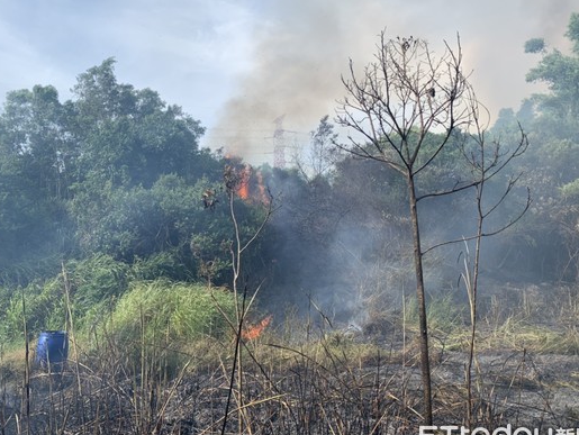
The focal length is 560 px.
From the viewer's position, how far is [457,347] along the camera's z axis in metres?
8.57

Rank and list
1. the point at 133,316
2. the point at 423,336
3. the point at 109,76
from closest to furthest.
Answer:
the point at 423,336
the point at 133,316
the point at 109,76

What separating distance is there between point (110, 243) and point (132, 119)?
6079 mm

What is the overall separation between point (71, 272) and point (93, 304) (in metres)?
1.36

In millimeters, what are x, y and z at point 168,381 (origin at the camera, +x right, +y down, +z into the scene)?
(-1357, 1833, 6268)

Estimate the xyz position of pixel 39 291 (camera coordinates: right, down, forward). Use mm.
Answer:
(-5396, 1603, 12072)

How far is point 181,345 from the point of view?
295 inches

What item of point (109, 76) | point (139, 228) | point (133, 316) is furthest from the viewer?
point (109, 76)

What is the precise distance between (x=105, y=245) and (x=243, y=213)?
3335 mm

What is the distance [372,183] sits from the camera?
14261mm

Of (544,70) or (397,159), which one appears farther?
(544,70)

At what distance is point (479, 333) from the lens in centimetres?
920

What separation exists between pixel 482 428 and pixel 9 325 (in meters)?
9.60

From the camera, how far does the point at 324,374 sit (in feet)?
14.0

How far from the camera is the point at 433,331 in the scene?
902cm

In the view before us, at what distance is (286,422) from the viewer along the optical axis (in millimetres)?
4343

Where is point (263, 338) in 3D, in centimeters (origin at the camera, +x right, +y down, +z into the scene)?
(-33, 152, 704)

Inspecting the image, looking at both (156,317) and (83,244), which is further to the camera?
(83,244)

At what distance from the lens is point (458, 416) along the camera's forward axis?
425 centimetres

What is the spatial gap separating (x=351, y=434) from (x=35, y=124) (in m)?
16.2

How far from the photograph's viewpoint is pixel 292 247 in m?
13.9

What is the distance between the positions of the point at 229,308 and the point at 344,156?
22.0 feet

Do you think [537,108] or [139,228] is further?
[537,108]
